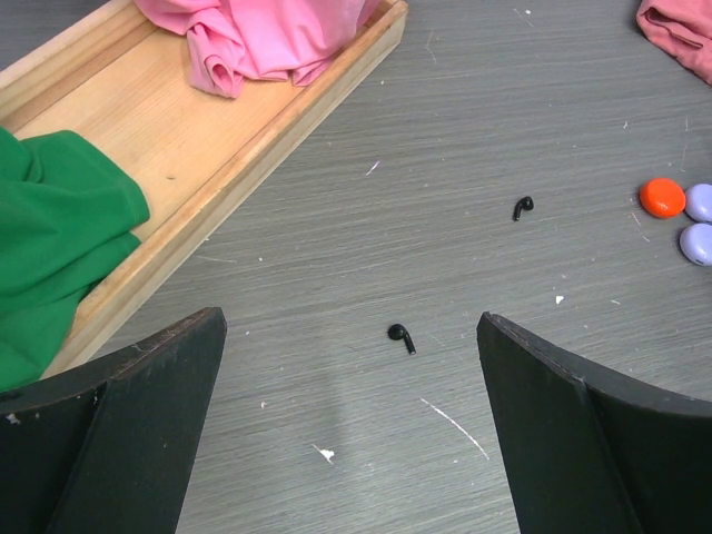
**What's the z-distance of pixel x=580, y=413 from the camera (inches)? Roughly is fine. Say it as you would aloud.**
three inches

**I'd like the distance from the camera to pixel x=635, y=275. Give it in inches. Roughly is fine. Say it as you would aloud.**
nineteen inches

**What's the length of the vector from pixel x=646, y=183 to pixel x=528, y=28 (inches)? Roughly is fine. Say it as you would aloud.**
ten inches

